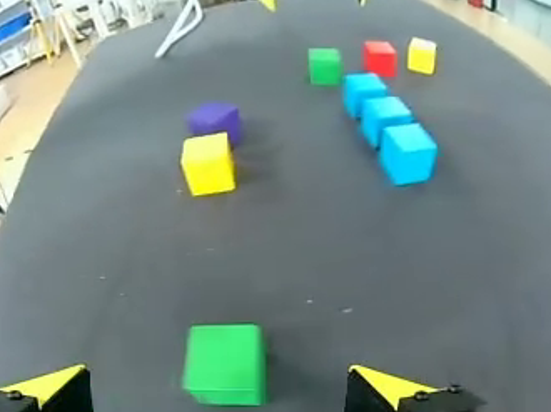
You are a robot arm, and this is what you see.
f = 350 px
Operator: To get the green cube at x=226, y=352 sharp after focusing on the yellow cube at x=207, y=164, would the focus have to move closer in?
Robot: Yes
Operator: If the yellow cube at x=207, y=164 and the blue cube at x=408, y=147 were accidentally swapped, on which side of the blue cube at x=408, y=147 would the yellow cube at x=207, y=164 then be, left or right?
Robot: Right
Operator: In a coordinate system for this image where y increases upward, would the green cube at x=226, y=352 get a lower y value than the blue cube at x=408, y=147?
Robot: Yes
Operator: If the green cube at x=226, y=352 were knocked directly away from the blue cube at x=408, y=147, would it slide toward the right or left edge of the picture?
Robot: Left
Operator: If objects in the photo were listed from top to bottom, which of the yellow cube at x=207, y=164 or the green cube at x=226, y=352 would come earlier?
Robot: The yellow cube
